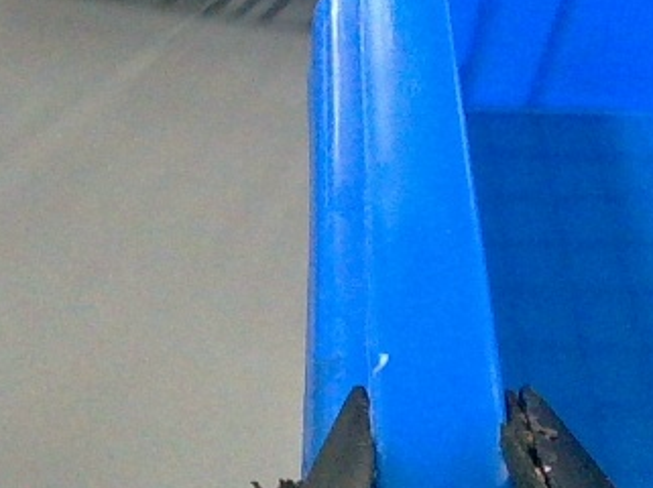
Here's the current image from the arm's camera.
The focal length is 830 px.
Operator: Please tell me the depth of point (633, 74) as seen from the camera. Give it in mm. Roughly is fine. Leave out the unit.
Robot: 310
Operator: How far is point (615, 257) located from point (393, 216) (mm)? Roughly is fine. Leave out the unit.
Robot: 209
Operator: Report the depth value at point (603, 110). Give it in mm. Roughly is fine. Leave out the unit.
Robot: 326
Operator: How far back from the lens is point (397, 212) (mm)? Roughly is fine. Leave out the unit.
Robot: 108
